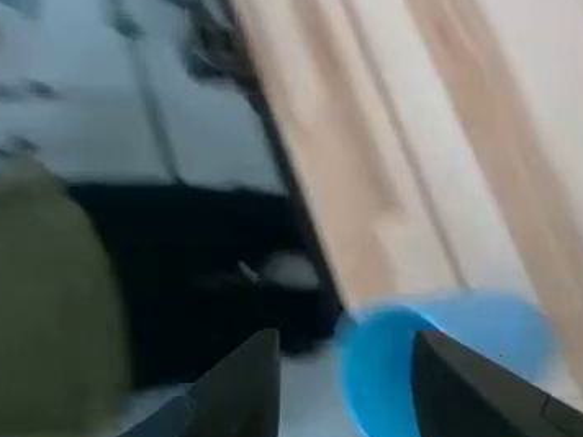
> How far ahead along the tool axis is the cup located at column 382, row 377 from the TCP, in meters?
approx. 0.138 meters
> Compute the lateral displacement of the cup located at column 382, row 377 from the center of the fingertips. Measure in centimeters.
3.6 centimeters right
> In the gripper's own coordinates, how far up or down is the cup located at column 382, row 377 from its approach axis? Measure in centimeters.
9.6 centimeters down
